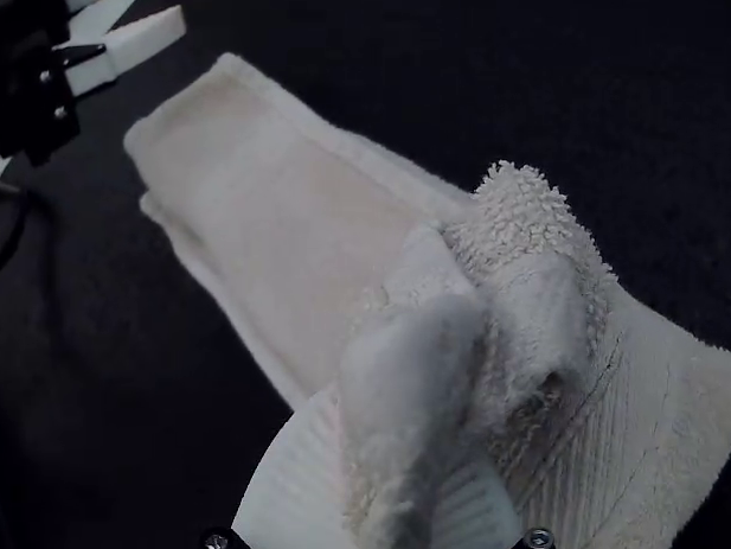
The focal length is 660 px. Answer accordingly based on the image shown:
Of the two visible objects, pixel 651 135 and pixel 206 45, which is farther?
pixel 206 45

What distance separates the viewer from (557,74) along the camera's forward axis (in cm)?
24.3

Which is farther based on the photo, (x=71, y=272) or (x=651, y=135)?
(x=71, y=272)

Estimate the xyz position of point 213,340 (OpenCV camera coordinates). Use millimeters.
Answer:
(-67, 29, 284)

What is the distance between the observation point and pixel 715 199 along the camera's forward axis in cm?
19.0

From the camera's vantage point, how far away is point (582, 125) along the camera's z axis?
0.750 feet

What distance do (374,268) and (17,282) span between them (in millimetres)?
316

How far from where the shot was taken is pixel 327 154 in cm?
26.9

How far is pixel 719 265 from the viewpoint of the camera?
0.597ft

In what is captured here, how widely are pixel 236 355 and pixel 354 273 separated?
7.0 cm

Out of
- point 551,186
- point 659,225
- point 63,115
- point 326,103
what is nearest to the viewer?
point 659,225

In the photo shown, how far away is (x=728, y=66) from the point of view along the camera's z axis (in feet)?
0.666

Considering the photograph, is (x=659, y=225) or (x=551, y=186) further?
(x=551, y=186)

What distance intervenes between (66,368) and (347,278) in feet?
0.657

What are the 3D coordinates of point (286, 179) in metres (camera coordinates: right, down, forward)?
(-0.034, -0.040, 0.274)

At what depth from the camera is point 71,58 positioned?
239 millimetres

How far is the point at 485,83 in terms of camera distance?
26.1 cm

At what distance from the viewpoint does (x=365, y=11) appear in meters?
0.322

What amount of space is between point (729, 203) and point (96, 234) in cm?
34.3

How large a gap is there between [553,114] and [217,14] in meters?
0.271

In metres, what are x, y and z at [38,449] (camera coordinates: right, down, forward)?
(-0.194, 0.103, 0.329)

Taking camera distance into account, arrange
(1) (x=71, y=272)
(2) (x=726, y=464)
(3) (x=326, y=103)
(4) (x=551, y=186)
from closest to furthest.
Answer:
(2) (x=726, y=464) → (4) (x=551, y=186) → (3) (x=326, y=103) → (1) (x=71, y=272)

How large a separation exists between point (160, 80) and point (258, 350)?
240 millimetres
